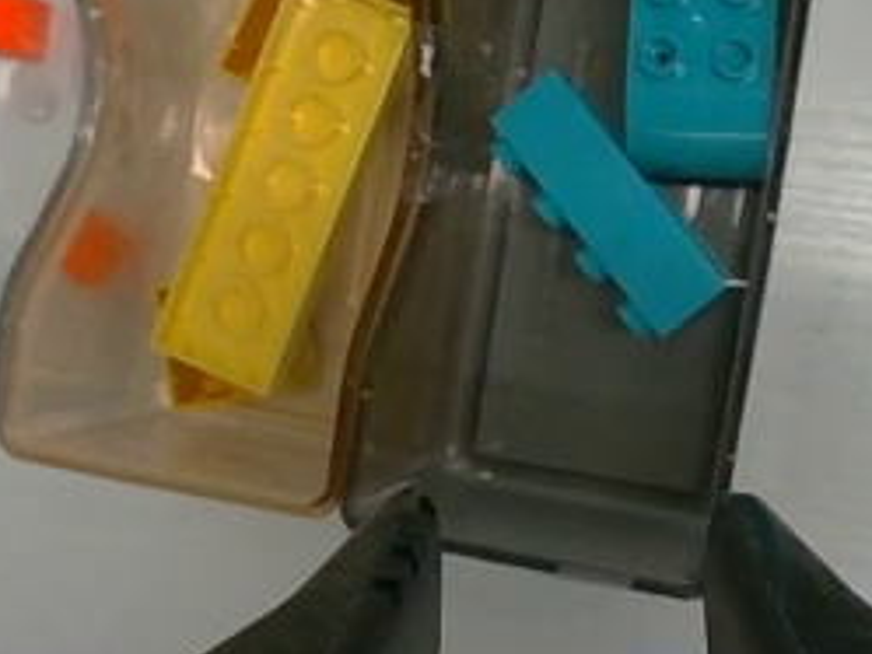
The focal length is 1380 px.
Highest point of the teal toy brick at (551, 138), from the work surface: 3.3 cm
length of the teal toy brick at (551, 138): 6.3 cm
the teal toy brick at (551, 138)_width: 2.0 cm
